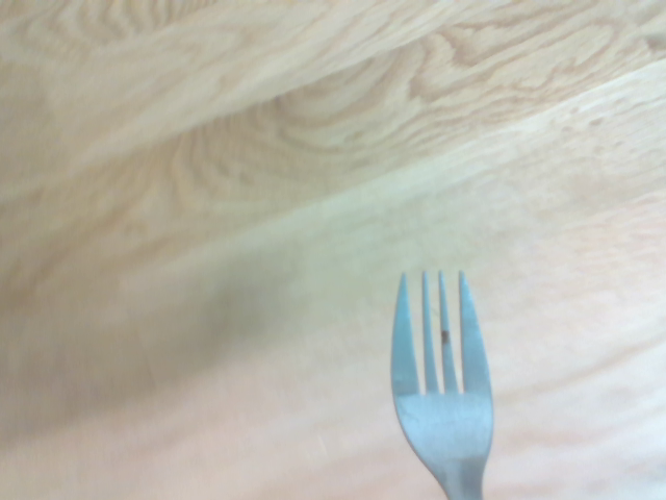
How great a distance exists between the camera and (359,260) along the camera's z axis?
0.259 metres

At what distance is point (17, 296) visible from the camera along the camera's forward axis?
0.839 ft

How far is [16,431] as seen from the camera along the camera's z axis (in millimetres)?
246

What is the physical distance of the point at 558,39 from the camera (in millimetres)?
277

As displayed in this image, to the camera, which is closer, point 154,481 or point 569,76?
point 154,481

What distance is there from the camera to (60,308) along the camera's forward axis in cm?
25.5

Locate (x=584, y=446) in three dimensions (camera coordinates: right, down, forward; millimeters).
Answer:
(97, 78, 247)

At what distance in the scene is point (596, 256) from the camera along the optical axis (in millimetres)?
260

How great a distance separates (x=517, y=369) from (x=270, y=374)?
9.8 cm

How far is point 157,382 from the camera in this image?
0.250 metres

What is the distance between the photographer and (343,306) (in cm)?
25.6

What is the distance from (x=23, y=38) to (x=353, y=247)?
0.554ft

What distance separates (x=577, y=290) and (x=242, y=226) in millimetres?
139

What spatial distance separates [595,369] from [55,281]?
0.219 metres

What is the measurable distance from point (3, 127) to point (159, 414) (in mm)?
137

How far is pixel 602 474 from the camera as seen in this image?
24.5 centimetres

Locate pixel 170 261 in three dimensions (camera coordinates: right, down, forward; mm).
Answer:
(-67, 7, 259)

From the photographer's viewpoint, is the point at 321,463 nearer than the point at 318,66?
Yes

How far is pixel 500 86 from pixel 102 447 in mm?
219

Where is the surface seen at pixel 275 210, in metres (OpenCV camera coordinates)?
(-0.025, -0.014, 0.262)
